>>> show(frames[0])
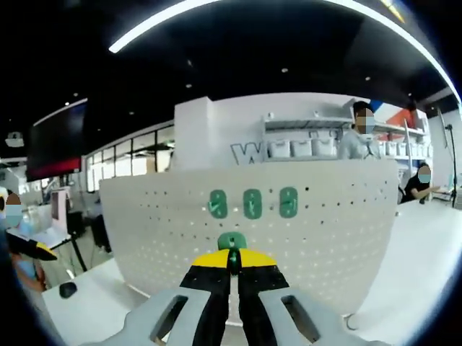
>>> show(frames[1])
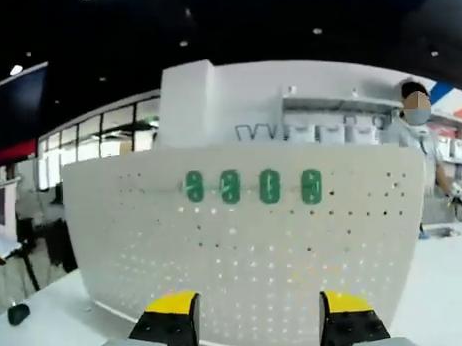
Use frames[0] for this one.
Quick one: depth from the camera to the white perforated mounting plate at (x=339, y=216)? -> approx. 0.19 m
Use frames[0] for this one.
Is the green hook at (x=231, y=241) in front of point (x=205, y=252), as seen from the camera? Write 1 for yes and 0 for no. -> 1
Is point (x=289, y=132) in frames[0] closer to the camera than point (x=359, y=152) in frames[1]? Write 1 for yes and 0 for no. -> 0
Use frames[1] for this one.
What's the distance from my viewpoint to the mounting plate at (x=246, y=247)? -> approx. 0.28 m
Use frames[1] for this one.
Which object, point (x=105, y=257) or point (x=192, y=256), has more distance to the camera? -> point (x=105, y=257)
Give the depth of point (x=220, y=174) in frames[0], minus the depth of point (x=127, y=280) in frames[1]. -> -0.13 m
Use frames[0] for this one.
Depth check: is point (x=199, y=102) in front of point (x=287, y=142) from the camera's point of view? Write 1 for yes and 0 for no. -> 0
